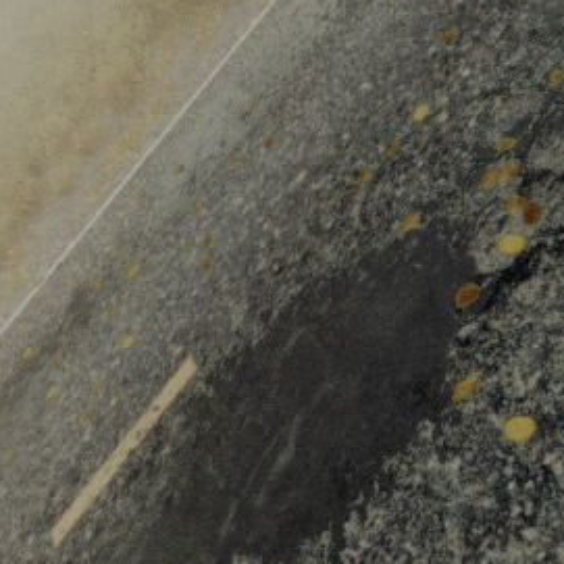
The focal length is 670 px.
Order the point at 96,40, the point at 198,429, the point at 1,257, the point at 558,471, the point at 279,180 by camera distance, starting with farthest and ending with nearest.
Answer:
1. the point at 96,40
2. the point at 1,257
3. the point at 279,180
4. the point at 198,429
5. the point at 558,471

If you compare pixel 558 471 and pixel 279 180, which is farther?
pixel 279 180

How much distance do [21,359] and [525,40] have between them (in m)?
5.52

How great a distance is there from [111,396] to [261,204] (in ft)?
6.03

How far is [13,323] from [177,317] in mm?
3335

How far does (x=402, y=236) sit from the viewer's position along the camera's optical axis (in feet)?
12.9

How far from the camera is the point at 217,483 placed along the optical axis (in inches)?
160

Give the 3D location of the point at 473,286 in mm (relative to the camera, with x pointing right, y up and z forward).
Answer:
(1005, -11, 3391)

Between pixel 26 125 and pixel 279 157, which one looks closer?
pixel 279 157

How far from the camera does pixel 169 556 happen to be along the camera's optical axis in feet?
13.3

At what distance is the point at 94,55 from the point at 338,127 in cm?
818

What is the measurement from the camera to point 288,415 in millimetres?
3919

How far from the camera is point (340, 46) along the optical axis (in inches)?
223

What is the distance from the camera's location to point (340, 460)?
351 centimetres

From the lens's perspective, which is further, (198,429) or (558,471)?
(198,429)

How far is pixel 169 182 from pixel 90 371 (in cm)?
203

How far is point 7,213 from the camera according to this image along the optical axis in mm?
9898

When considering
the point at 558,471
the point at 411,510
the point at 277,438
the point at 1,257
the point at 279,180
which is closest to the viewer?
the point at 558,471

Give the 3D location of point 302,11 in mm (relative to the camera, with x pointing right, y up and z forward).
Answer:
(228, 2838, 6708)

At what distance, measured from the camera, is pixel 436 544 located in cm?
295

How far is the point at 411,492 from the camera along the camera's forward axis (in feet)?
10.3

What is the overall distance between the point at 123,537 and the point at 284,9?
5409 mm

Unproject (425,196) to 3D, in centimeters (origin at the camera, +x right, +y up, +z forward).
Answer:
(89, 53, 397)
